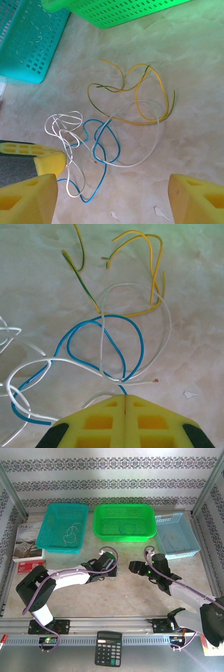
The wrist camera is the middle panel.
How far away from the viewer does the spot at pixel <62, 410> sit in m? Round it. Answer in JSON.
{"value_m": 0.14}

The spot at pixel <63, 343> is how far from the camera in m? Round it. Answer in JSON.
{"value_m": 0.14}

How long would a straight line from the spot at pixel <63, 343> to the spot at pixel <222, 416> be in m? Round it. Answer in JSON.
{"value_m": 0.17}

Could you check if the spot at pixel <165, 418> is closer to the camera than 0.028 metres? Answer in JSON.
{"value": false}

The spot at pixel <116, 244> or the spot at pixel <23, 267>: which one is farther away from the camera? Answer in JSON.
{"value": "spot at pixel <116, 244>"}

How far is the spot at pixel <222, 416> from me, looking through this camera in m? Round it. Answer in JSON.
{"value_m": 0.18}

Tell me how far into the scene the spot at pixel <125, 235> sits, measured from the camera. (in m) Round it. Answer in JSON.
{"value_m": 0.18}

